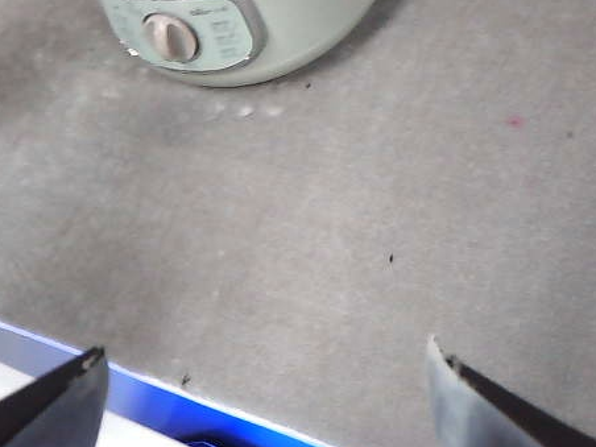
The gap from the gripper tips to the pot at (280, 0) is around 328 mm.
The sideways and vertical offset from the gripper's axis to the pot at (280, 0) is 3 mm to the right and 82 mm up.
